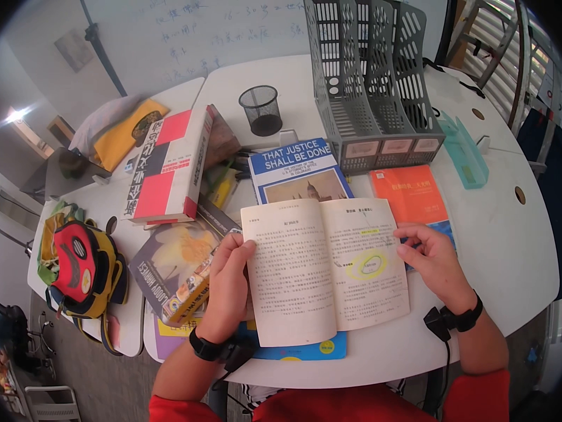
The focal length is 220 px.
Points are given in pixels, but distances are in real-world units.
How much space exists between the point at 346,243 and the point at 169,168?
349mm

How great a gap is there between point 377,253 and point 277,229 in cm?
16.5

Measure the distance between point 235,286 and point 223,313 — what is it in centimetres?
4.3

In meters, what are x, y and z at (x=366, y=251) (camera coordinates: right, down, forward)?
(0.133, 0.063, 0.314)

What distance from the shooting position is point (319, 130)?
0.490m

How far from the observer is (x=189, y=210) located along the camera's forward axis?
336mm

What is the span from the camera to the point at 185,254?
339mm

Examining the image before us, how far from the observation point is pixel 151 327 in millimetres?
344

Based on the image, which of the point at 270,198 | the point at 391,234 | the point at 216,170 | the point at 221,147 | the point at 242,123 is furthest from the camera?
the point at 242,123

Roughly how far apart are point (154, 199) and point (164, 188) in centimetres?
2.8

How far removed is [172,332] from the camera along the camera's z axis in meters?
0.332

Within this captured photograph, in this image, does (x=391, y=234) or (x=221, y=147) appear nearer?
(x=391, y=234)

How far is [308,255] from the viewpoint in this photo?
28.9 cm

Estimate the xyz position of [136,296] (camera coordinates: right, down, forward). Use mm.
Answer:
(-326, 192, 377)

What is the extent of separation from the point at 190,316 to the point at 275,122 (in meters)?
0.469

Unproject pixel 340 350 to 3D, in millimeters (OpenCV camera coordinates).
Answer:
(97, 220, 280)

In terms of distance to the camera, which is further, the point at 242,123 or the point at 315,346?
the point at 242,123

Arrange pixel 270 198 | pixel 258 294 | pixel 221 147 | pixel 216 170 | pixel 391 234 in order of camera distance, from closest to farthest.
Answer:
pixel 258 294 → pixel 391 234 → pixel 270 198 → pixel 221 147 → pixel 216 170

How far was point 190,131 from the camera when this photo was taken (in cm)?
40.6

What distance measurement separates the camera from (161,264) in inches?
13.17

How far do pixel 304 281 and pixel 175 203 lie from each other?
243mm

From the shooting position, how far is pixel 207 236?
1.133ft

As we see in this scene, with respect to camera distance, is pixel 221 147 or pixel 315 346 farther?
pixel 221 147
